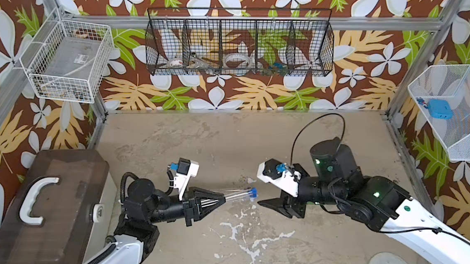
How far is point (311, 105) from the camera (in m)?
1.250
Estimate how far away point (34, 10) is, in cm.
83.9
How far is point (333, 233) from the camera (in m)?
0.922
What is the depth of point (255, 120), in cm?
122.1
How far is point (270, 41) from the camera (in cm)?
99.5
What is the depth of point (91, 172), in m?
0.803
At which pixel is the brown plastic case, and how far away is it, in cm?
(46, 220), 72.2 cm
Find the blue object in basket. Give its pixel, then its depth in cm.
(438, 108), 87.1 cm
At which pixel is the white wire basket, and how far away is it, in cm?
(67, 60), 87.2 cm
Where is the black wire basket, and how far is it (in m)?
(185, 42), 0.988 m
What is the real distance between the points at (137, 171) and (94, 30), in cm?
47.2
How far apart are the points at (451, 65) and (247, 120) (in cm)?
69.4
